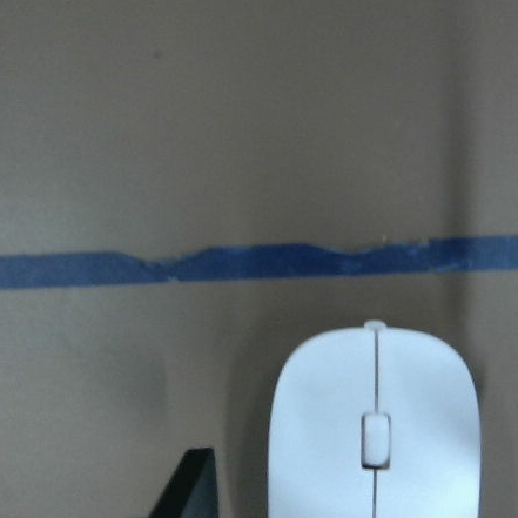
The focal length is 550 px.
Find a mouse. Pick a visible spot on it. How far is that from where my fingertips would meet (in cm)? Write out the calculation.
Where the fingertips would meet: at (378, 457), depth ≈ 16.0 cm
Mouse: at (376, 451), depth ≈ 14.1 cm
Forward = object depth - fingertip depth = 14.1 - 16.0 = -1.9 cm
Right of the fingertips ≈ -0.2 cm
Down from the fingertips ≈ -0.8 cm
Total distance = sqrt(forward^2 + right^2 + down^2) = sqrt((-1.9)^2 + (-0.2)^2 + (-0.8)^2) = 2.1 cm
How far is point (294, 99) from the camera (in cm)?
13.7
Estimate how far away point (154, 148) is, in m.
0.14
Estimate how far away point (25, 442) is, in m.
0.17
